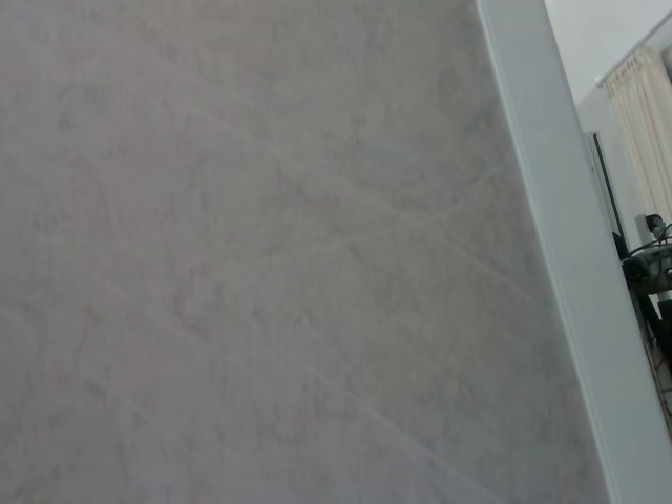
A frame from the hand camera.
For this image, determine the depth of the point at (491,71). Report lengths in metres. Roughly 0.573 m.
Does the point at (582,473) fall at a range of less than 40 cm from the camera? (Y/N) N.
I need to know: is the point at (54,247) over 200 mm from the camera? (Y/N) Y.
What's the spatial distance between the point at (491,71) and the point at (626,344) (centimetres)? Roughly 26.1 cm.
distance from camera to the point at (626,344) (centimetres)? Roughly 51.6 cm.
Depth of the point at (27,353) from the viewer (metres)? Roughly 0.547 m.
